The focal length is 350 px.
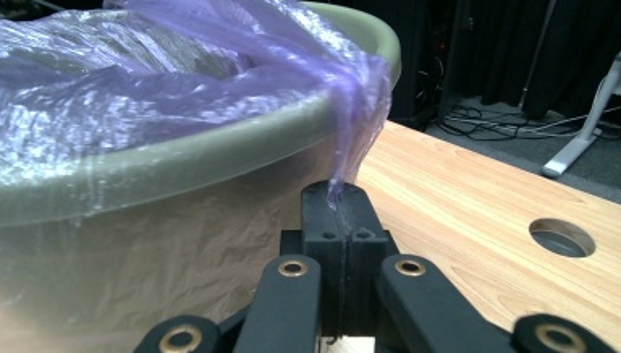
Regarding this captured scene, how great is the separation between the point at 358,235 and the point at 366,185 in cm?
31.7

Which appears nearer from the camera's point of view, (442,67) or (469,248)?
(469,248)

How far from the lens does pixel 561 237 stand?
12.87 inches

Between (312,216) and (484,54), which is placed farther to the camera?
(484,54)

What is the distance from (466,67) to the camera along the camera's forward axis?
1744mm

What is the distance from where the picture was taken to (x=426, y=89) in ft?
5.618

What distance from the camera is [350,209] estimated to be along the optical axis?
91 mm

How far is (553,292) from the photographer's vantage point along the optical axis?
27.2 centimetres

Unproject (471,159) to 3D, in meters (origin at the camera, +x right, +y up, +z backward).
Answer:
(0.192, 0.020, -0.426)

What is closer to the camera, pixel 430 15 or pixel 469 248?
pixel 469 248

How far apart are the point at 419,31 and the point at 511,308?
4.598 feet

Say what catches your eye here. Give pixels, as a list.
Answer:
- bag (354, 110)

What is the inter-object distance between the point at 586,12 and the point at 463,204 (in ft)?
5.739

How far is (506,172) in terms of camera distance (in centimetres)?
40.1

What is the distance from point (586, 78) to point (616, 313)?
1.844 metres

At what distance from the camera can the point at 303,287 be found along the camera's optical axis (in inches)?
2.50

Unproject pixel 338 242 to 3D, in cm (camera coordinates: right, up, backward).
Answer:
(0.6, -1.4, -7.7)

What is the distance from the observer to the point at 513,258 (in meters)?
0.301
